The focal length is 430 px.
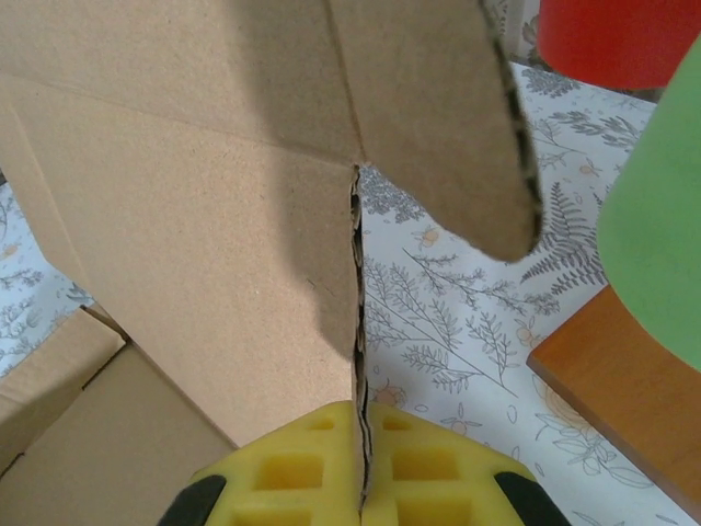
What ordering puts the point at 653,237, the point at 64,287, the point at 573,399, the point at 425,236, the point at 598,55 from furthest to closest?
1. the point at 64,287
2. the point at 425,236
3. the point at 573,399
4. the point at 598,55
5. the point at 653,237

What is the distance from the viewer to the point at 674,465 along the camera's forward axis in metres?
0.215

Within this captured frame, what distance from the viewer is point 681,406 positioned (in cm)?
22.9

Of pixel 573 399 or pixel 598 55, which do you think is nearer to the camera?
pixel 598 55

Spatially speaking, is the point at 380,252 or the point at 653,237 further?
the point at 380,252

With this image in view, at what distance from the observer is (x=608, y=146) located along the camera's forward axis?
35.9 cm

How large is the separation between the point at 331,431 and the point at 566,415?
0.750ft

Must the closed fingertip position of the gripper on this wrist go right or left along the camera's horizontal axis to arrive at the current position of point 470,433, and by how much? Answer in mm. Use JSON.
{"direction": "right", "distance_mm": 70}

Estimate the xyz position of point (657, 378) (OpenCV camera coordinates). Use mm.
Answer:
(172, 65, 239)

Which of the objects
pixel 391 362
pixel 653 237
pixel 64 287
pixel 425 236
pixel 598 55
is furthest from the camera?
pixel 64 287

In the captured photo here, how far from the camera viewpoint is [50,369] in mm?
307

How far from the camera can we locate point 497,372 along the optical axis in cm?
27.7

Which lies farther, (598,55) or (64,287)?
(64,287)

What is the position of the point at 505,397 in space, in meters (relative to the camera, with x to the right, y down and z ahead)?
(0.095, 0.084, 0.267)

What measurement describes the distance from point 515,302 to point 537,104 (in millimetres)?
216

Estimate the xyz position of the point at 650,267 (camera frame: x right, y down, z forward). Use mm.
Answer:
(65, 1, 94)

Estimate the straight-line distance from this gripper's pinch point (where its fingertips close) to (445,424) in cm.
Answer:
19.3

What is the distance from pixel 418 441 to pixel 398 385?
22.0cm

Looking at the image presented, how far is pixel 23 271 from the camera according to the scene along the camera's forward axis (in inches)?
16.77

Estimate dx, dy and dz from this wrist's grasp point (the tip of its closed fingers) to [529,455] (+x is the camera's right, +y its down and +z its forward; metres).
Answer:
(0.101, 0.076, 0.153)

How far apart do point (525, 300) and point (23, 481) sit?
0.375 metres

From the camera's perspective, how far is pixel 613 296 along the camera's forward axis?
0.269 meters

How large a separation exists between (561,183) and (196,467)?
345mm

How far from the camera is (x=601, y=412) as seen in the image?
23.5 centimetres

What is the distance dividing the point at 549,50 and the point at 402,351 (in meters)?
0.198

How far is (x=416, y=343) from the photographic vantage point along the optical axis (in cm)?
29.9

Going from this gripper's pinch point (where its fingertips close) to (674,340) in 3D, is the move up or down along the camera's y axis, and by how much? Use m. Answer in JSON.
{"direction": "up", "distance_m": 0.018}
